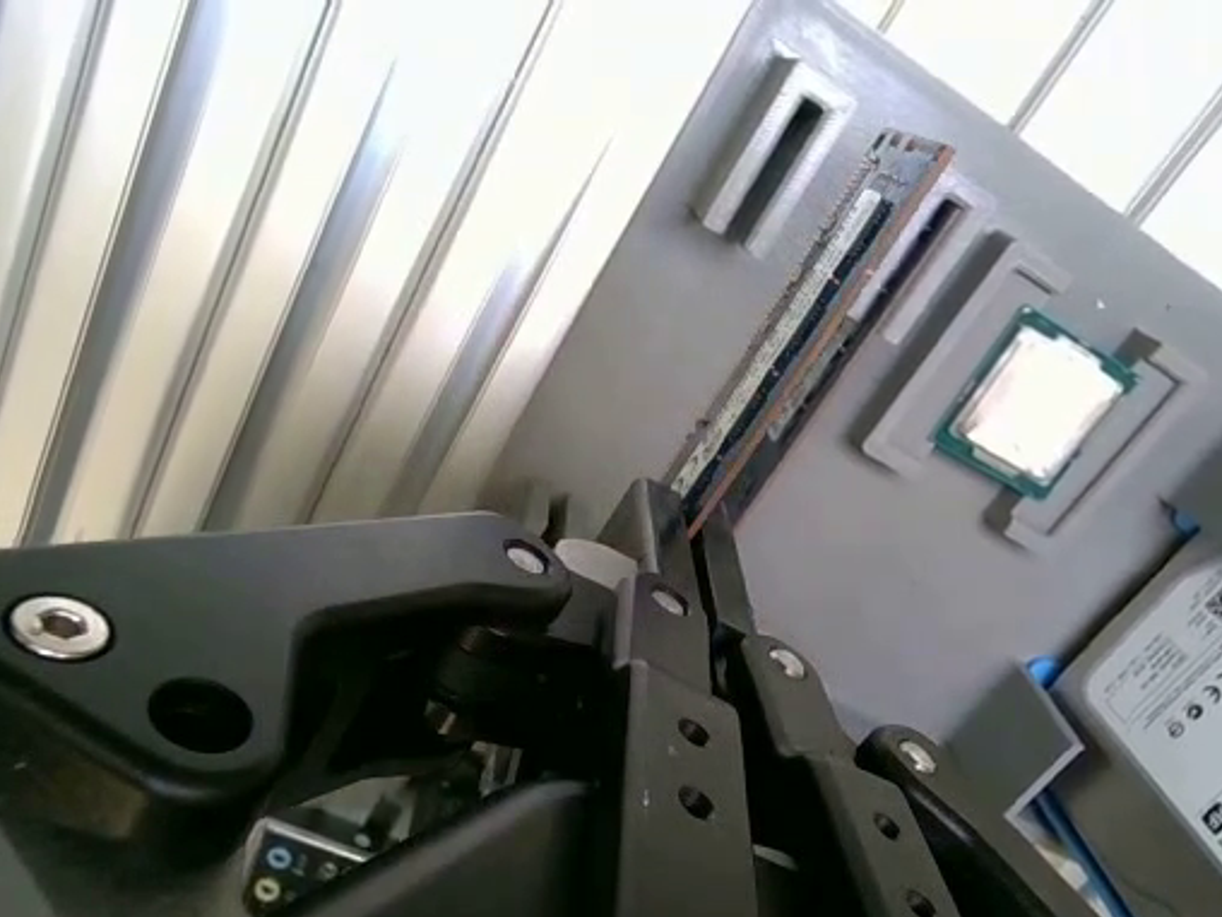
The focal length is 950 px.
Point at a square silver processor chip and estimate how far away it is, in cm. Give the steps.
Location: (1050, 391)
Endpoints: (994, 463), (1082, 346)
Span in the image = √((1082 - 994)² + (463 - 346)²) = 146 px
Physical span ≈ 3.3 cm
Distance = focal length × physical span / span in the image = 950 × 3.3 / 146 = 21.5 cm
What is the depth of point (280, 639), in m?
0.077
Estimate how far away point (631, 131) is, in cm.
20.6
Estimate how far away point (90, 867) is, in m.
0.063
